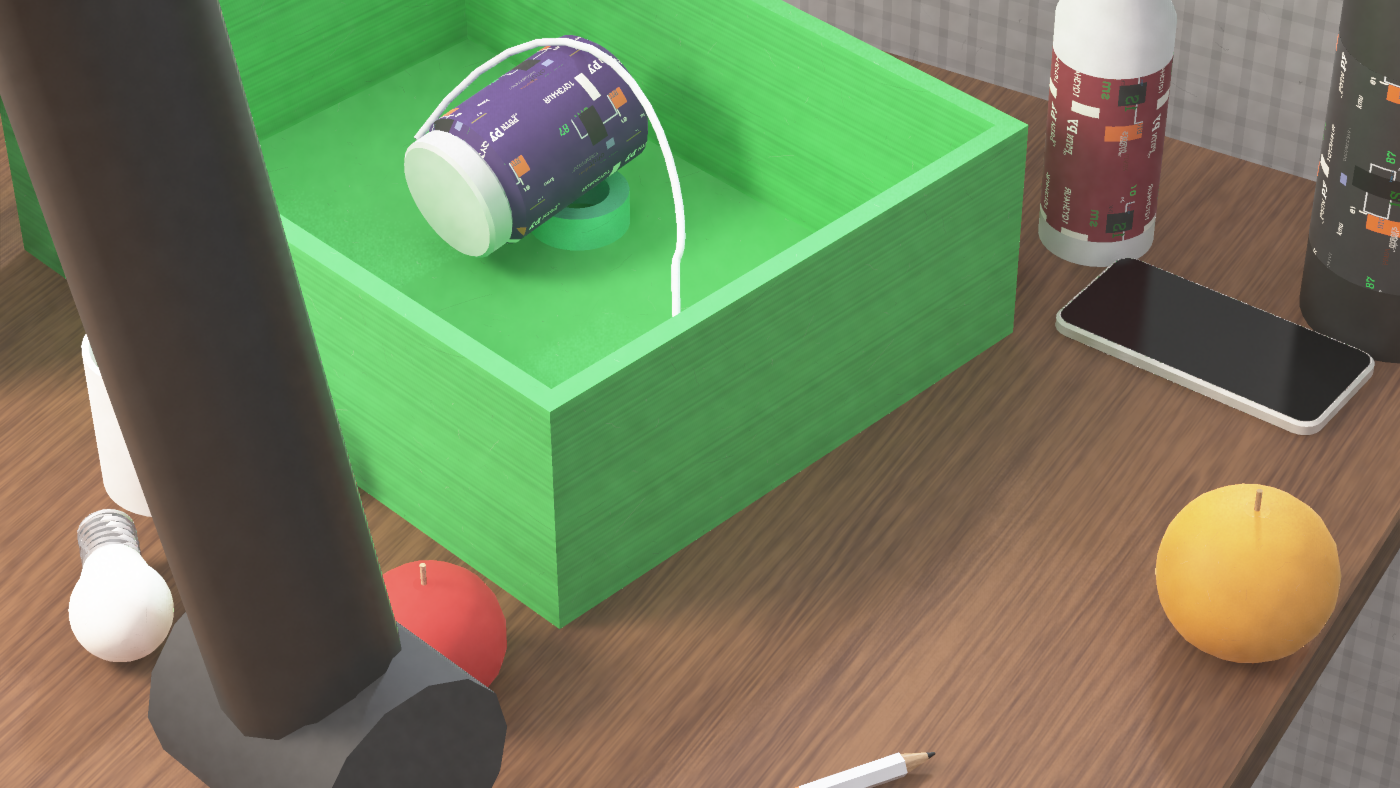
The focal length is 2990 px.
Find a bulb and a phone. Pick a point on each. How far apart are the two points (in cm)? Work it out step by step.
Bulb: pixel (117, 592), depth ≈ 125.1 cm
Phone: pixel (1216, 345), depth ≈ 143.5 cm
Offset across the image ≈ 50.2 cm
Depth offset = 143.5 − 125.1 = 18.4 cm
Distance = √(offset across the image² + depth offset²) = √(50.2² + 18.4²) = 53.5 cm
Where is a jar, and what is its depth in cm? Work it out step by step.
Location: (525, 148)
Edge pixels: (425, 217), (621, 77)
Apparent size = √((621 − 425)² + (217 − 77)²) = 241 px
True size ≈ 11.9 cm
Distance from the camera = focal length × true size ÷ apparent size = 2990 × 11.9 ÷ 241 = 147.6 cm
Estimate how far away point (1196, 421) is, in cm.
140.3
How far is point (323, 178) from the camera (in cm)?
156.0
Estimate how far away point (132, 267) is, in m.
0.881
